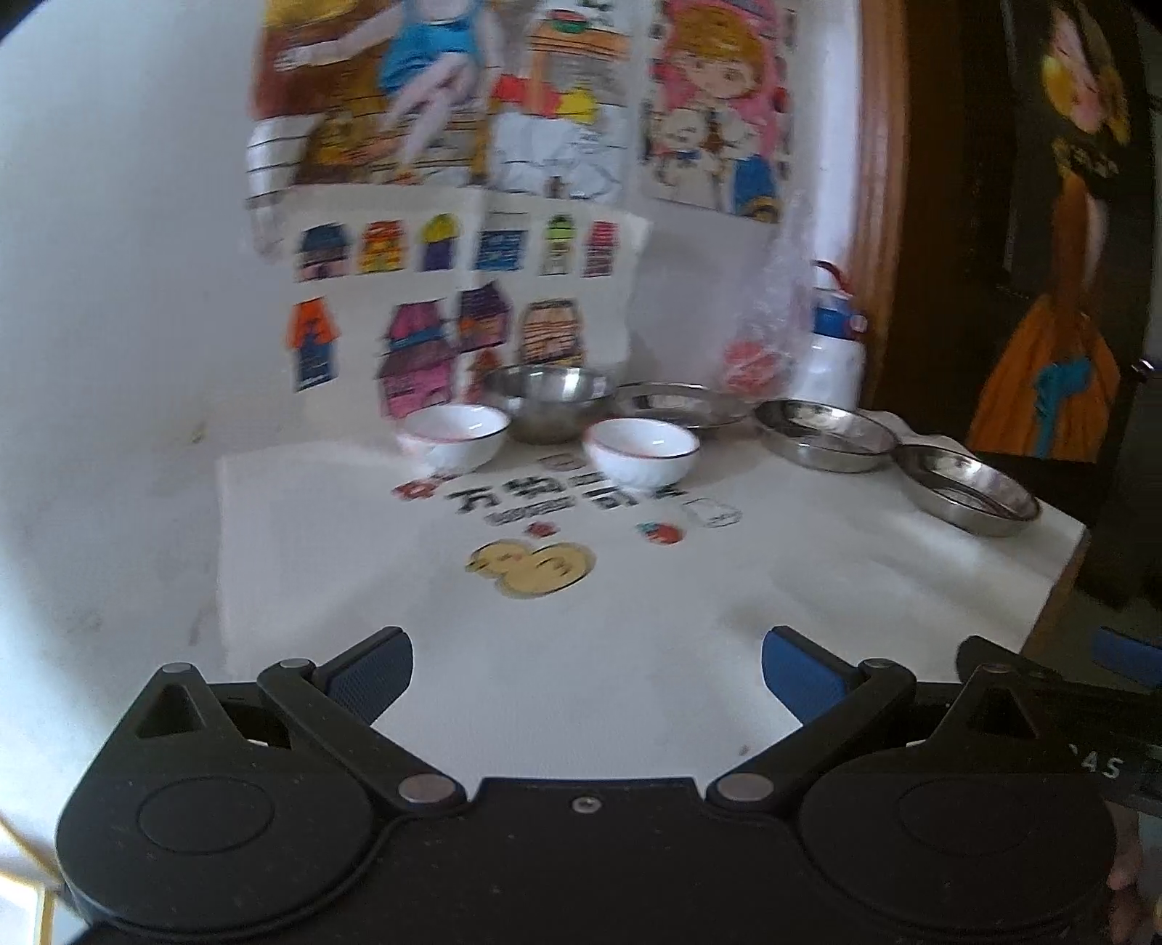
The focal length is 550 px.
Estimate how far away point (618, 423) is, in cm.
45.0
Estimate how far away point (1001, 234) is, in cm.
65.6
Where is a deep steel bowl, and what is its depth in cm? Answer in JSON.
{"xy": [550, 405], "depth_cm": 45.8}
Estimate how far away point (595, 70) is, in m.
0.430
